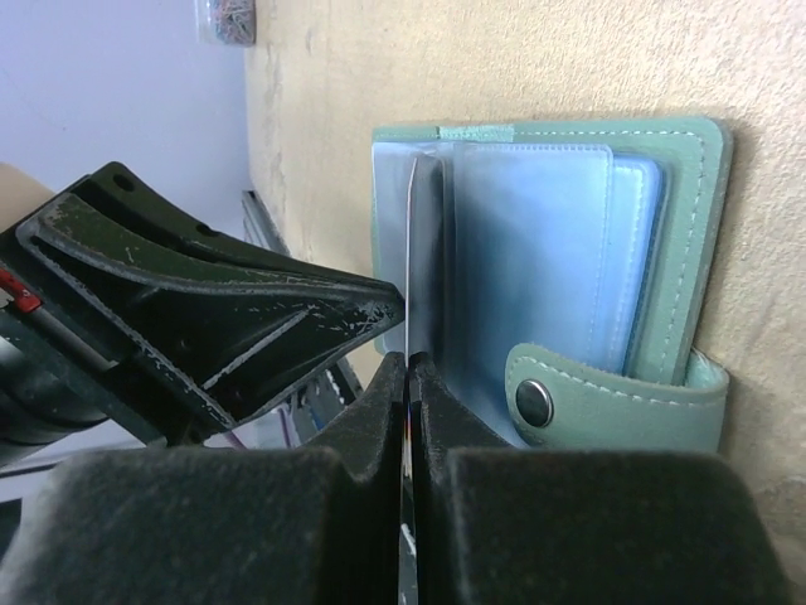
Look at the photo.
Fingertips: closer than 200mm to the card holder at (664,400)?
Yes.
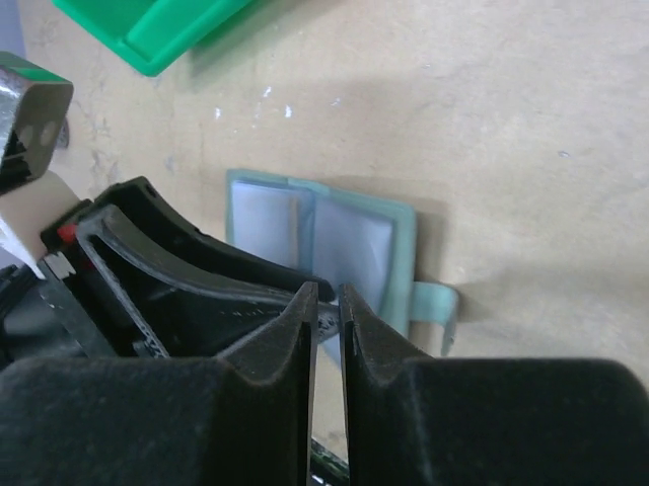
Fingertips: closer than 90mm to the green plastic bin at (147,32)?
No.
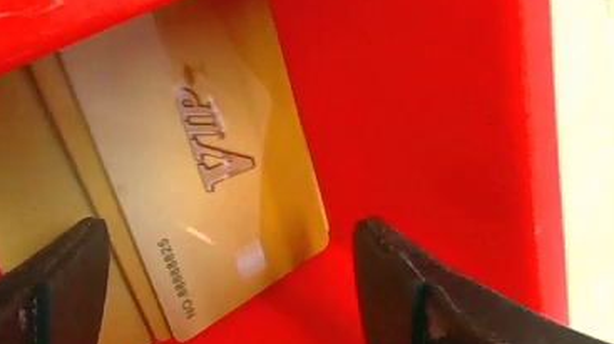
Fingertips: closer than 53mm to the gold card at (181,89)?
Yes.
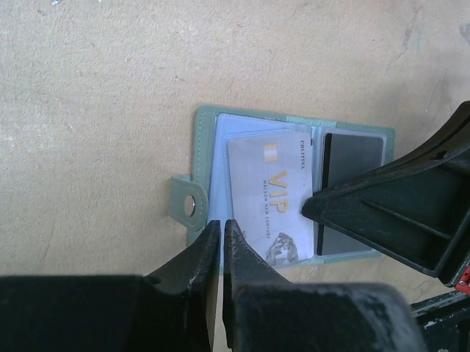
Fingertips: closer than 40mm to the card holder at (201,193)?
Yes.
